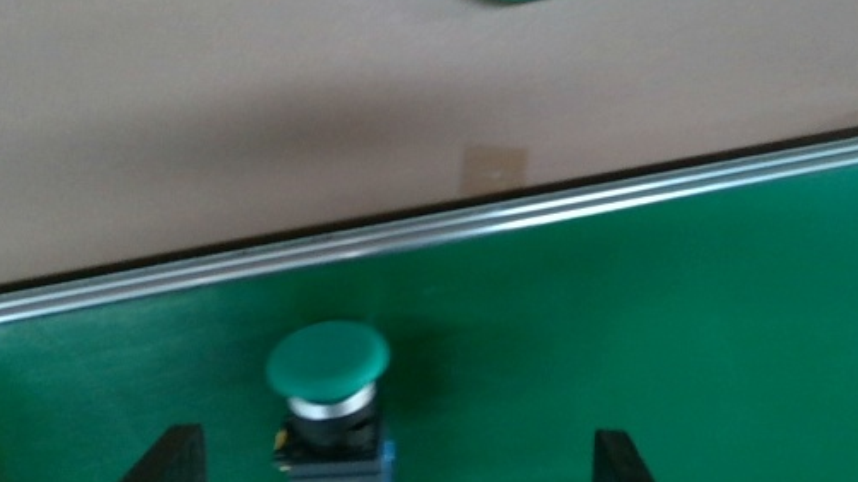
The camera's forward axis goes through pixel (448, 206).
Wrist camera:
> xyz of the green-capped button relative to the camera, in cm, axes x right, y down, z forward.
(-4.2, 5.3, 22.4)
